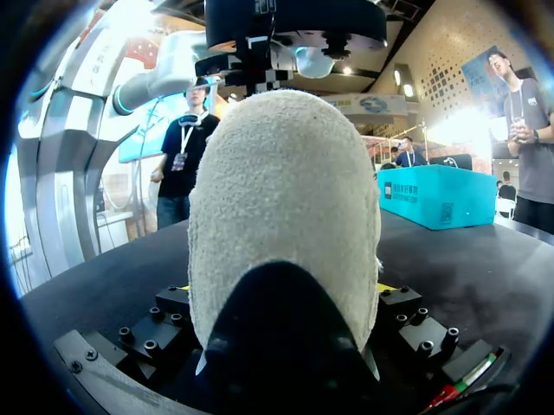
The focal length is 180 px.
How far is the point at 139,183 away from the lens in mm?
1508

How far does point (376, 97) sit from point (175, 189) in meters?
6.733

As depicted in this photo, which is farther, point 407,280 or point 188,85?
point 188,85

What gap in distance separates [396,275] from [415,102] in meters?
6.499

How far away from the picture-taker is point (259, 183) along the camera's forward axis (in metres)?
0.051

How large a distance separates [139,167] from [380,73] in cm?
703.3

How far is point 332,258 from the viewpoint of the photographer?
5.0 cm

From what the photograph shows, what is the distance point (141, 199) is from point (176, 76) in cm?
195.4

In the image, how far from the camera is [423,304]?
0.110 metres

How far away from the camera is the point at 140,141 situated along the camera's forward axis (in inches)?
50.65

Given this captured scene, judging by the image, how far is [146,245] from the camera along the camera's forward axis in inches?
10.51

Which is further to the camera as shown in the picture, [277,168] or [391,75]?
[391,75]

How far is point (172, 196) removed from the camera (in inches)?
42.37

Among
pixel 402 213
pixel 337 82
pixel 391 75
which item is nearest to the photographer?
pixel 402 213

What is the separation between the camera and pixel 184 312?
63mm

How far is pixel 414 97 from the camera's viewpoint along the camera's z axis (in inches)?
153.35

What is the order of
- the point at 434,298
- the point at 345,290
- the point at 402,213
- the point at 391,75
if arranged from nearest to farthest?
the point at 345,290
the point at 434,298
the point at 402,213
the point at 391,75

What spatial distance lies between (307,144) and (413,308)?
0.280 feet

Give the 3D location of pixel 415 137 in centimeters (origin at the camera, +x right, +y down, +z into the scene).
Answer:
(406.0, -244.8, 449.2)

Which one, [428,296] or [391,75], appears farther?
[391,75]

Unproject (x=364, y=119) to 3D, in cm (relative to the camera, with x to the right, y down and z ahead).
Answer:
(280.2, -345.8, 572.9)

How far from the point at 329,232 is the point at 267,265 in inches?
0.77

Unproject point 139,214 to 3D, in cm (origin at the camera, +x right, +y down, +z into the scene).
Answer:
(-176.3, 2.6, 161.5)
